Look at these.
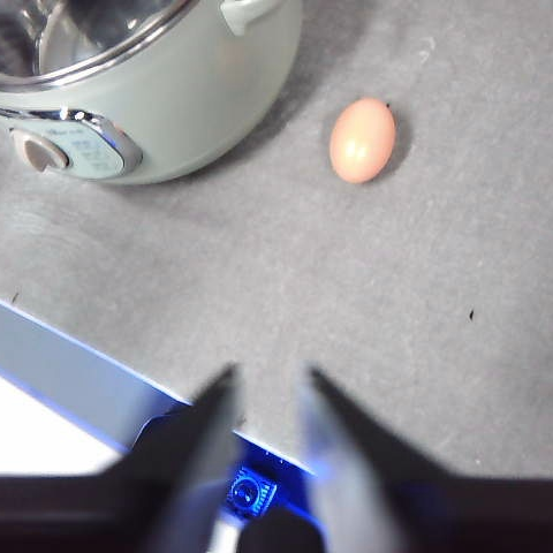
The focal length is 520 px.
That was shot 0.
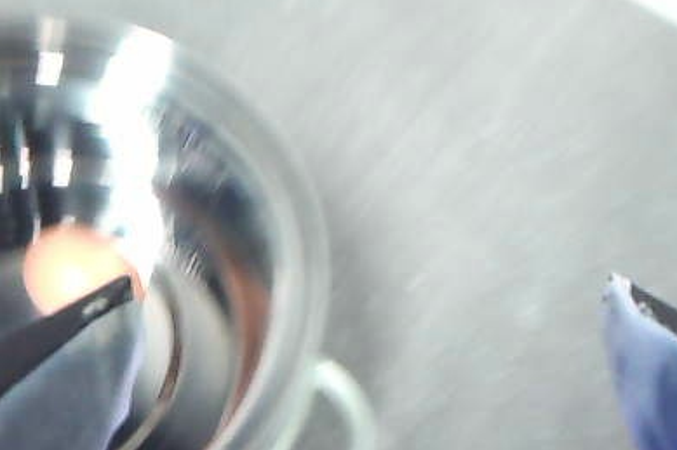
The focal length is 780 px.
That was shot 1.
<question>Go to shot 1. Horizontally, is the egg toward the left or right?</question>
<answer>left</answer>
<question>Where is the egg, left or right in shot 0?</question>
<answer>right</answer>
